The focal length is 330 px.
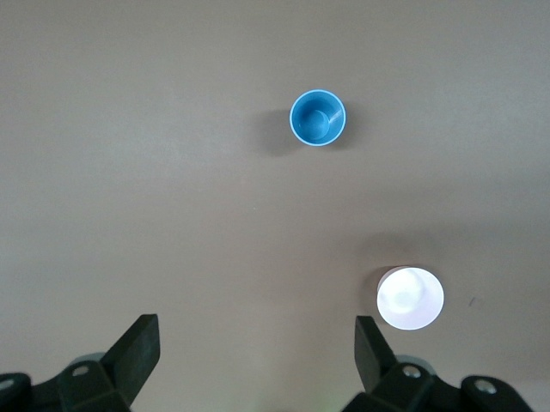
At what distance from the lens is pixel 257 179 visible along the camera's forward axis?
2.030 ft

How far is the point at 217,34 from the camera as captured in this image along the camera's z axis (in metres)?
0.583

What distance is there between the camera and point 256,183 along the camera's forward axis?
619 mm

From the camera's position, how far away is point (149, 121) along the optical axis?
0.612 m

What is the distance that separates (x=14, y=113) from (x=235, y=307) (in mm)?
559

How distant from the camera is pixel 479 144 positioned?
58.9 centimetres

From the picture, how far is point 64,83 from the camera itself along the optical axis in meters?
0.608

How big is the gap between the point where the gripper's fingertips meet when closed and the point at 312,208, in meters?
0.468

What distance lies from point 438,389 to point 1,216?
814mm

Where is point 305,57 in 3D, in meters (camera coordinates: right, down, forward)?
(0.049, -0.267, 0.582)

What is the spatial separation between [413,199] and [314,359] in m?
0.369

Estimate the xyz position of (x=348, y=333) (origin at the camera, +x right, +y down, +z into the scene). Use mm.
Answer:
(139, 244, 654)

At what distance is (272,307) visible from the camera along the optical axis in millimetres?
654

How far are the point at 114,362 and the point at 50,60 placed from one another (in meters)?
0.689

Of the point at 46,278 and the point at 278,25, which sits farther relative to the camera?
the point at 46,278

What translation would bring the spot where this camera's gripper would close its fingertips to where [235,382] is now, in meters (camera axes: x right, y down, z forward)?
(-0.077, 0.294, 0.517)

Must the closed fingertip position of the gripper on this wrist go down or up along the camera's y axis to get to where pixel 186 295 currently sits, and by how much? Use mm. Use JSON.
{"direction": "down", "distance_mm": 108}

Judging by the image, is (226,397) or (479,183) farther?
(226,397)

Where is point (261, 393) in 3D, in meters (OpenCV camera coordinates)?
(-0.033, 0.380, 0.682)

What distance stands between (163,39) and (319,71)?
0.927ft

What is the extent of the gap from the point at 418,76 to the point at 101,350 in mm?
813

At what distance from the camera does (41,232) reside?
0.654m

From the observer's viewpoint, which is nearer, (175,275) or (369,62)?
(369,62)

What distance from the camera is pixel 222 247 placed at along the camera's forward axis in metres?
0.641

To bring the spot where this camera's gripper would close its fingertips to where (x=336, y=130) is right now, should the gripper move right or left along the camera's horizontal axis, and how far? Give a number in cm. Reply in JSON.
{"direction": "right", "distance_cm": 10.8}
